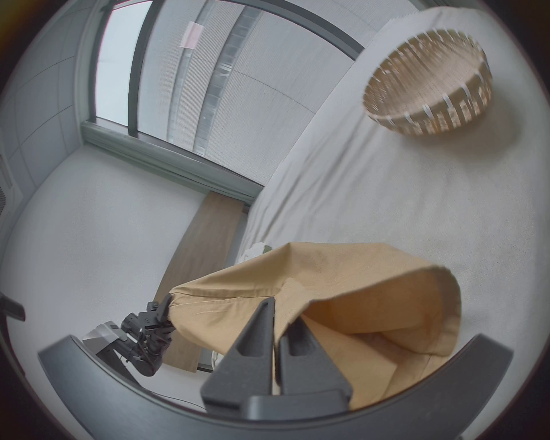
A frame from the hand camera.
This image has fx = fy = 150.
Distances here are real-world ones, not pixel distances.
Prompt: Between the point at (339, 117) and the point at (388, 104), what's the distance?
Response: 12.1in

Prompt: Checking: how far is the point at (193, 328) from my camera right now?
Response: 6.5in

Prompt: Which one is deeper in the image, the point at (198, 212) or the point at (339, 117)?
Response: The point at (198, 212)

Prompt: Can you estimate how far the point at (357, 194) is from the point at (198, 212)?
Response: 51.8in

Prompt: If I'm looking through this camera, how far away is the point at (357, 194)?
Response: 11.3in

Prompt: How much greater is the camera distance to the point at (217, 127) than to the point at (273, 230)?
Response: 17.1in

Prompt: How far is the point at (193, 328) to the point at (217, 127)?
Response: 54.6in

